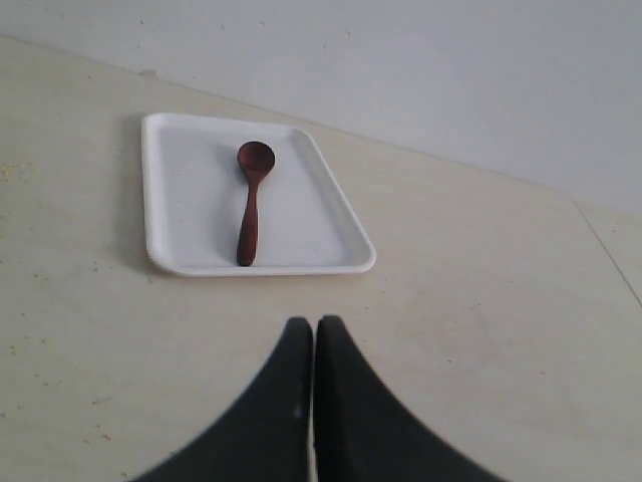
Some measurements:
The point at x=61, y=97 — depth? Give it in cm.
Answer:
Approximately 55.0 centimeters
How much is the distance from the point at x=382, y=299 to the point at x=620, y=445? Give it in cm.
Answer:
Approximately 20.0 centimeters
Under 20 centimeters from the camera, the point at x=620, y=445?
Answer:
No
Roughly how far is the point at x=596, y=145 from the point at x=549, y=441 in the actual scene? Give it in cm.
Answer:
Approximately 44.4 centimeters
